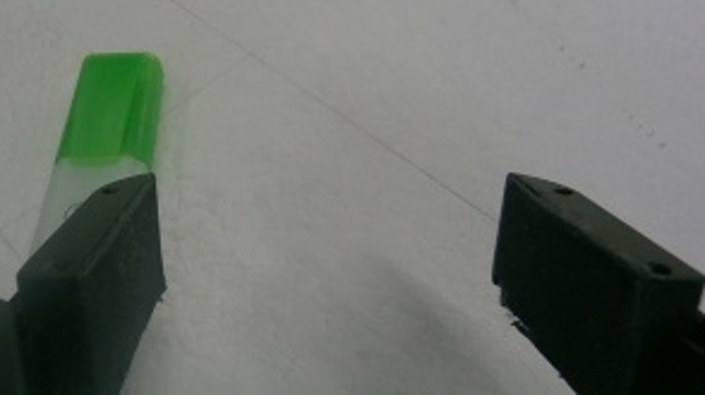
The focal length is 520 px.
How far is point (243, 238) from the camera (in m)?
0.137
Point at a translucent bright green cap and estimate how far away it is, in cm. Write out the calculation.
Pixel: (118, 92)
Edge pixels: (72, 103), (158, 114)
Span in the image = sqrt((158 - 72)^2 + (114 - 103)^2) = 87 px
Real span ≈ 2.3 cm
Distance = focal length * real span / span in the image = 520 * 2.3 / 87 = 13.7 cm
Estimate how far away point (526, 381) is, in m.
0.117
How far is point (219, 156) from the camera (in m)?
0.152
